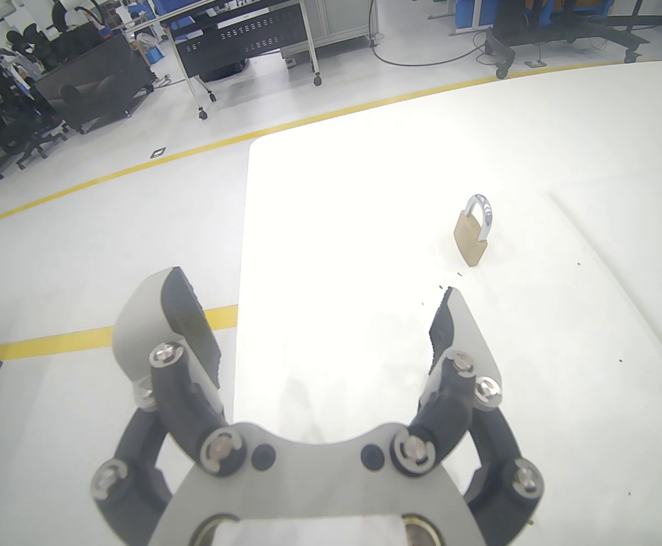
Please tell me the depth of the surface at (424, 104) as seen from the camera. Answer in a sentence.
In camera coordinates, the surface at (424, 104) has a depth of 16.7 inches.
Is it the surface at (48, 433) or the surface at (216, 34) that's closer to the camera? Answer in a sentence.
Of the surface at (216, 34) and the surface at (48, 433), the one nearer the lens is the surface at (48, 433).
camera-to-surface at (91, 339) minus camera-to-surface at (559, 101)? Answer in a sentence.
From the camera, the surface at (91, 339) is more distant than the surface at (559, 101) by 31.2 inches.
What depth does the camera see the surface at (101, 443) at? Answer in a sentence.
Measured from the camera, the surface at (101, 443) is 34.7 inches away.
Need depth of the surface at (86, 517) from the camera. Answer in a sentence.
The surface at (86, 517) appears at a camera distance of 29.3 inches.
